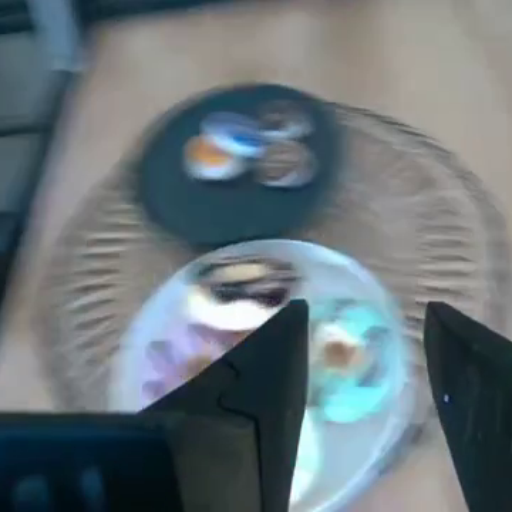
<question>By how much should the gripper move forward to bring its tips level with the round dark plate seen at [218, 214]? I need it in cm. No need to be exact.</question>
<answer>29 centimeters</answer>
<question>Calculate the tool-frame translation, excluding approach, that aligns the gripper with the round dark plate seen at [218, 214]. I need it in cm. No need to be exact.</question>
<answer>10 centimeters left, 5 centimeters down</answer>
